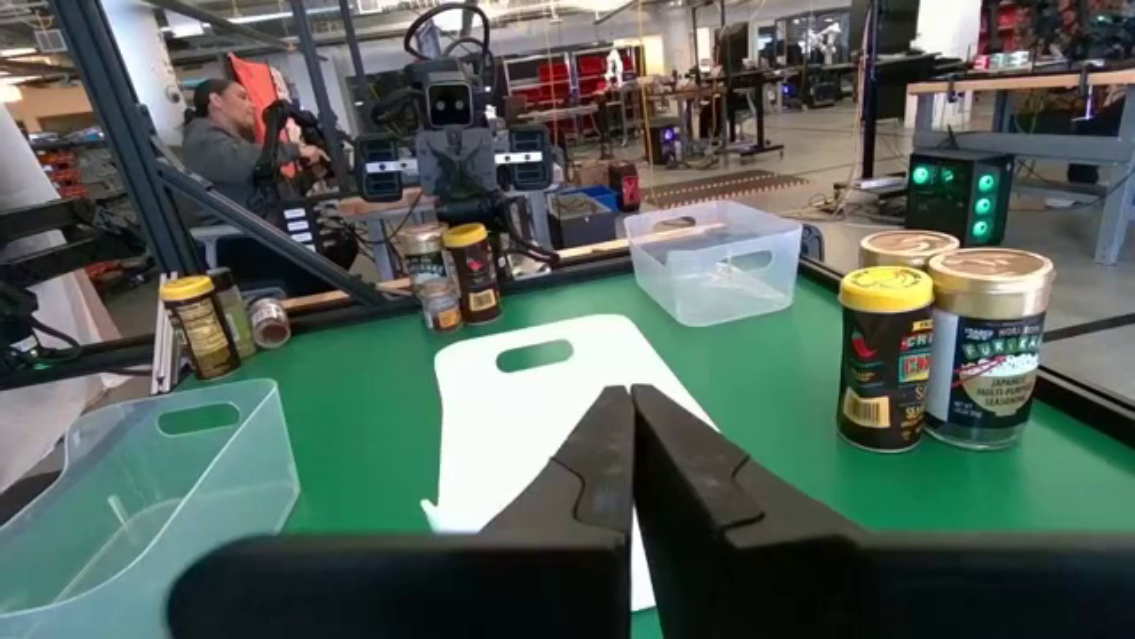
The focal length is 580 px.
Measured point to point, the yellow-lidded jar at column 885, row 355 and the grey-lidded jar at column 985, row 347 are 51 millimeters apart.
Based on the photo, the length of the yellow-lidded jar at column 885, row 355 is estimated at 115 millimeters.
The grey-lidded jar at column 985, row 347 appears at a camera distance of 321 millimeters.
